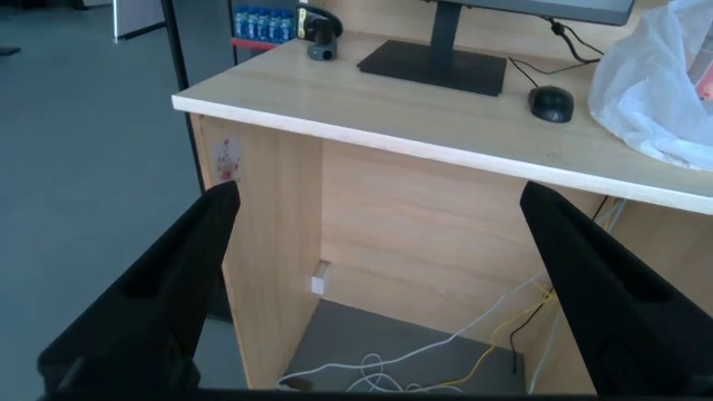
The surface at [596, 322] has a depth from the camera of 3.6 in.
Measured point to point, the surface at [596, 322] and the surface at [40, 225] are 85.9 in apart.
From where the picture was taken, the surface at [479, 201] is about 38.5 in away.
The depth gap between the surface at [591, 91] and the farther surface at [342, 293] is 32.5 in.
